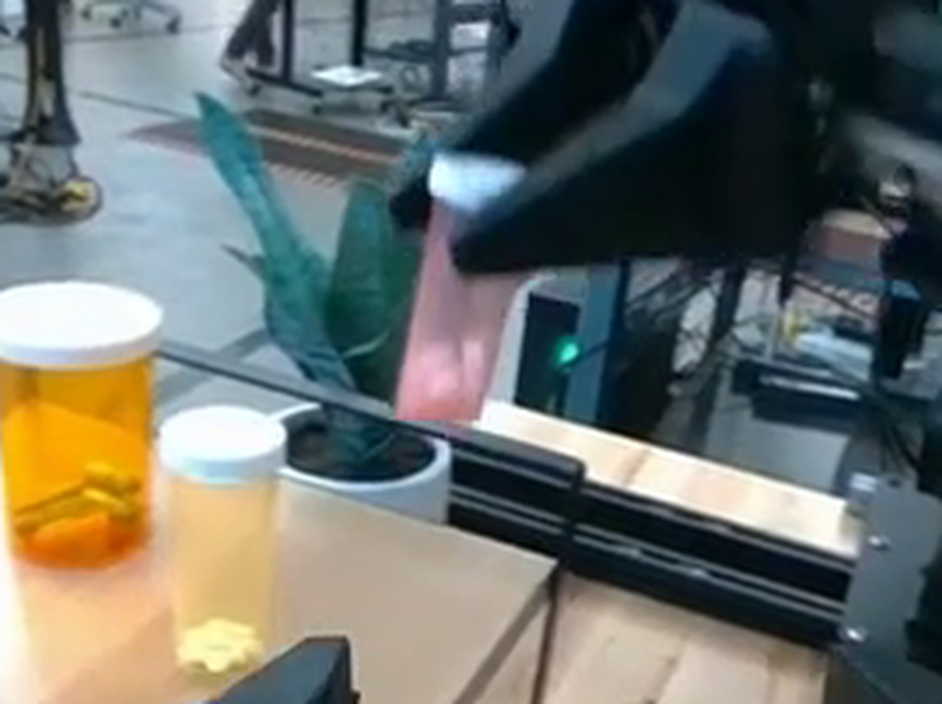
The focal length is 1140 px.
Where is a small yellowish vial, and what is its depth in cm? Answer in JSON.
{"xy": [222, 544], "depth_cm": 26.2}
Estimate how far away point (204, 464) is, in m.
0.25
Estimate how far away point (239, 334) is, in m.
3.10
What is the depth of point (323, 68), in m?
5.64
